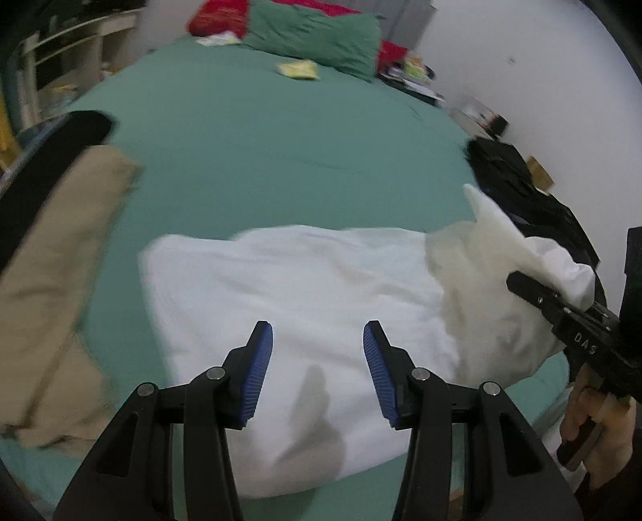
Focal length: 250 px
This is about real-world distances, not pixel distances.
Distance (the spot at <369, 301>, the spot at <167, 384>) = 19 cm
the spot at <271, 183> / the spot at <179, 140> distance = 17 cm
the spot at <369, 301> distance from lens = 23 cm
the spot at <271, 183> distance to camera = 29 cm
which farther the spot at <152, 379> or the spot at <355, 268> = the spot at <355, 268>
the spot at <344, 267> ↔ the spot at <152, 379> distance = 20 cm
distance camera to the spot at <179, 140> = 29 cm
